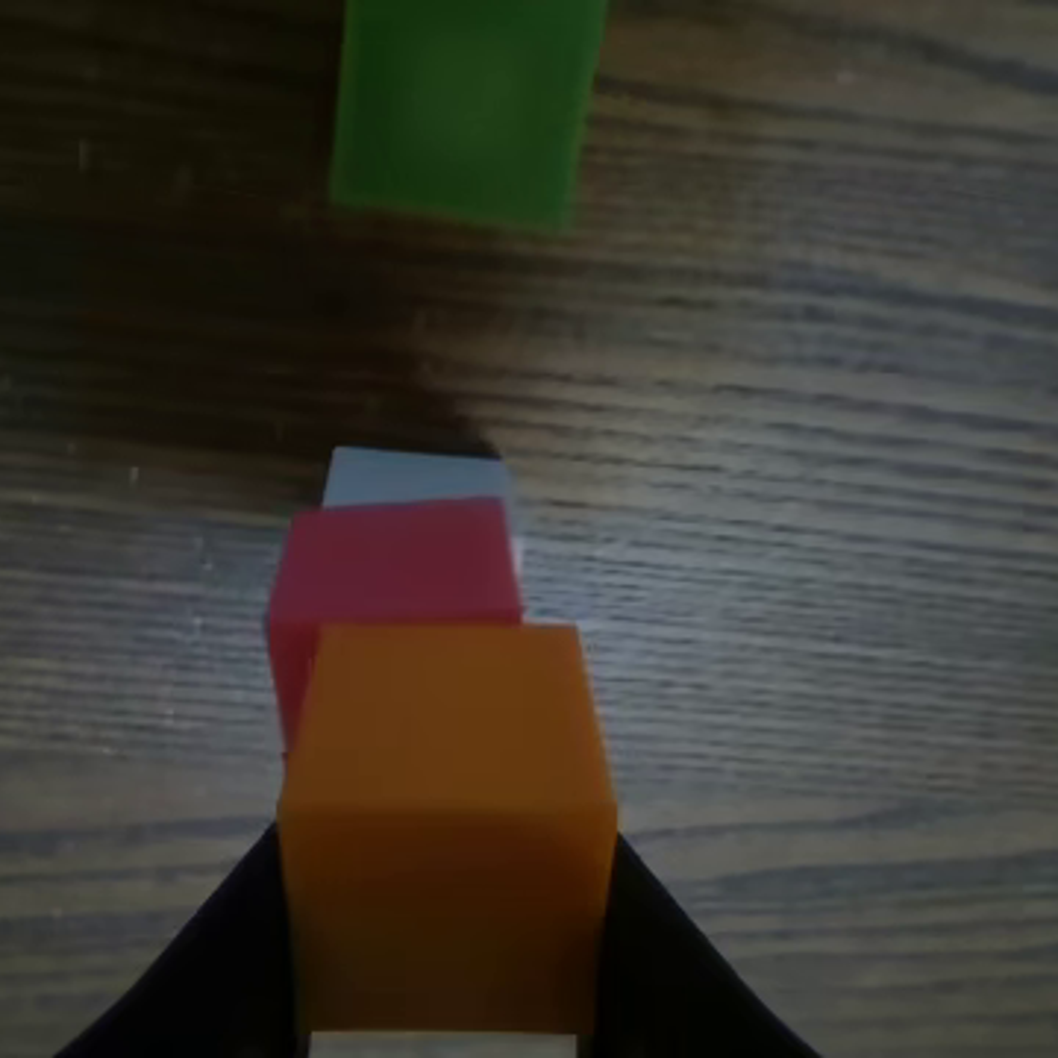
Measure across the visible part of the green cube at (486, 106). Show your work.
Physical span ≈ 2.5 cm
Edge pixels: (340, 93), (583, 116)
Apparent span = sqrt((583 - 340)^2 + (116 - 93)^2) = 244 px
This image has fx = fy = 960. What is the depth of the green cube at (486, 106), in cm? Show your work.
Depth = focal length * physical span / apparent span = 960 * 2.5 / 244 = 9.8 cm
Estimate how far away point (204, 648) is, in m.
0.156
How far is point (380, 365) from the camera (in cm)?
13.7
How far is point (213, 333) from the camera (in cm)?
13.4
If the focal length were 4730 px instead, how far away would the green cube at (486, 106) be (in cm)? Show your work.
Depth = focal length * physical span / apparent span = 4730 * 2.5 / 244 = 48.5 cm
